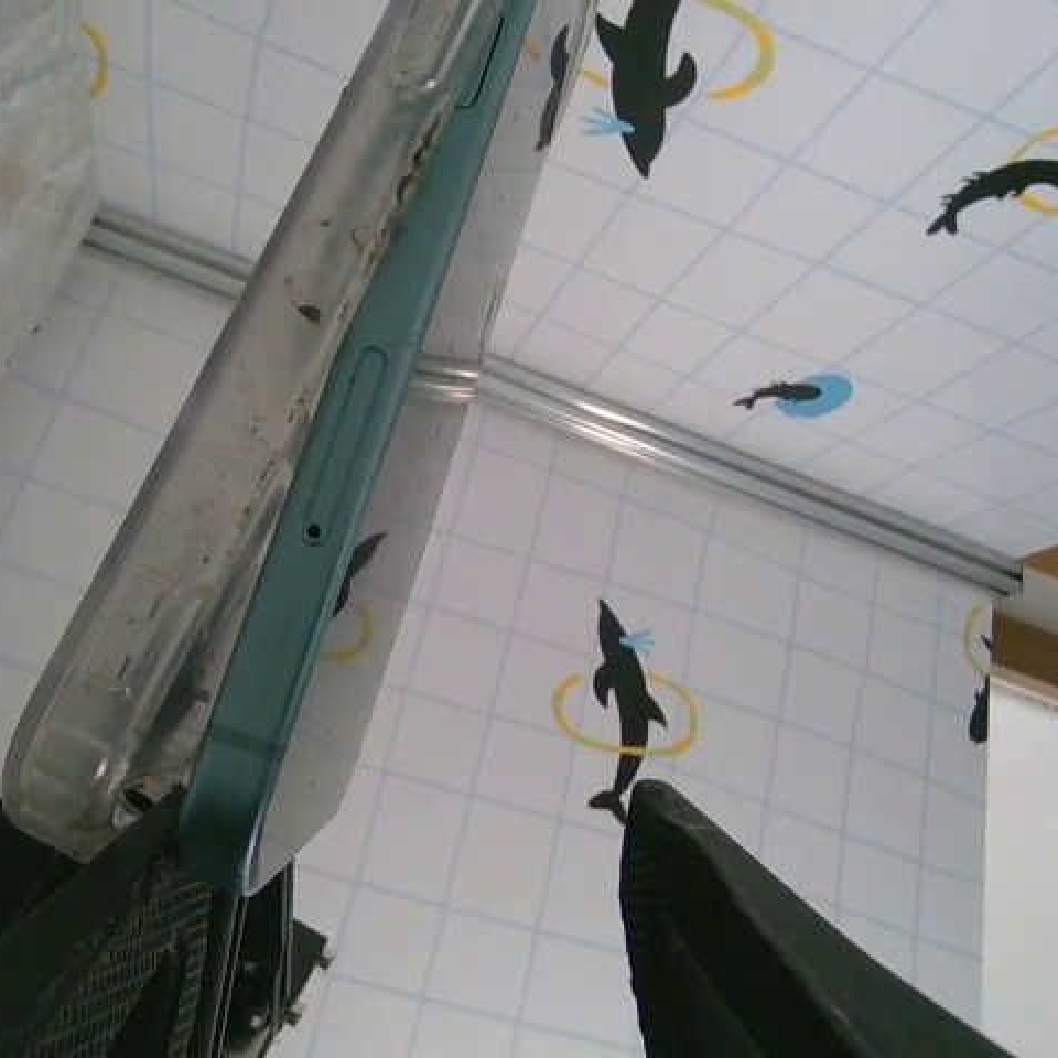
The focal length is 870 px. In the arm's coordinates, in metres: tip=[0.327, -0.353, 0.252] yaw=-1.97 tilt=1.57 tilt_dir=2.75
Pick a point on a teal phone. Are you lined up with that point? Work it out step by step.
Teal phone: pixel (342, 508)
Where the gripper would land if lowered straight down: left of the picture
Offset right in the picture: about 0.033 m
Offset up in the picture: about -0.003 m
Picture right, in the arm's axes = (cos(yaw), sin(yaw)) = (cos(-1.97), sin(-1.97)) = (-0.389, -0.921)
Picture up, in the arm's axes = (-sin(yaw), cos(yaw)) = (0.921, -0.389)
Move = offset right * picture right + offset up * picture up = 0.033 * (-0.389, -0.921) + (-0.003) * (0.921, -0.389) = (-0.016, -0.029) m
New position = tip + move = (0.327, -0.353) + (-0.016, -0.029) = (0.311, -0.382) m
Length of the move = sqrt((-0.016)^2 + (-0.029)^2) = 0.033 m
Lined up (within 0.02 m)? 0.033 >= 0.02, so no
